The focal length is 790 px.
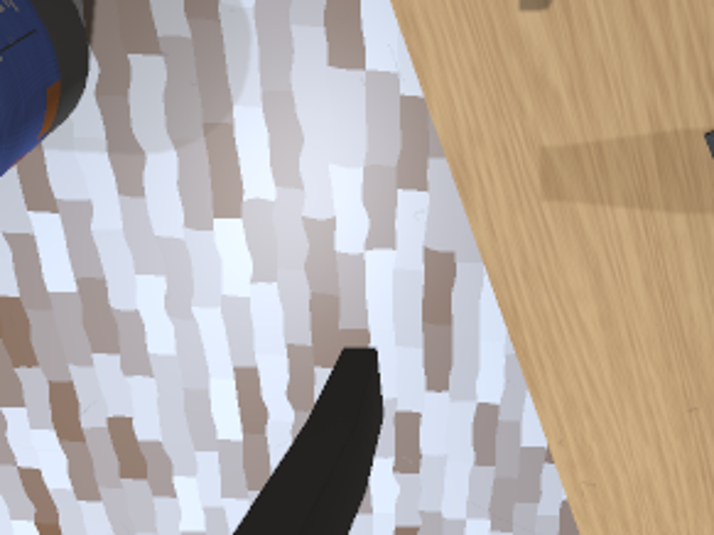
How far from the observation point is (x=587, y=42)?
0.18 metres

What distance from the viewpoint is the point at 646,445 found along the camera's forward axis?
0.864ft

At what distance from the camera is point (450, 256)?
23.2 centimetres

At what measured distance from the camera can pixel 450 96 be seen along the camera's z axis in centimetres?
20.0

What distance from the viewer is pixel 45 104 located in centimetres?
19.9

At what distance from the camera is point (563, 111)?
7.76 inches

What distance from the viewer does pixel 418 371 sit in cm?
26.1

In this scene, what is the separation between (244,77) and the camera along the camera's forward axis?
20.9 cm

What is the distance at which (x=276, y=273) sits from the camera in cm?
24.6
